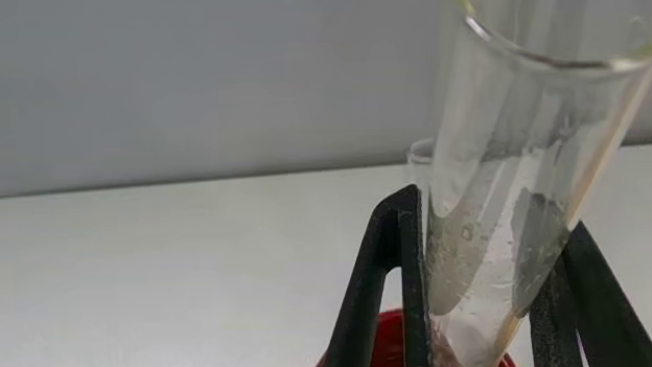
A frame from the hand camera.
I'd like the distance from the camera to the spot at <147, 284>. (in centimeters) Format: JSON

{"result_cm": 39.8}

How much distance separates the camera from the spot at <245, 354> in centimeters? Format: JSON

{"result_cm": 36.2}

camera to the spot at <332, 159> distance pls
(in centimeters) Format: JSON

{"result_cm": 41.9}

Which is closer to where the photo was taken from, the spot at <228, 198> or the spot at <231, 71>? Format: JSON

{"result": "spot at <231, 71>"}

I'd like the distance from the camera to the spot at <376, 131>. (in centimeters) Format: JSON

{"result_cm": 39.7}

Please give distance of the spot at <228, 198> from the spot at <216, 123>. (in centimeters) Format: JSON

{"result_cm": 5.1}

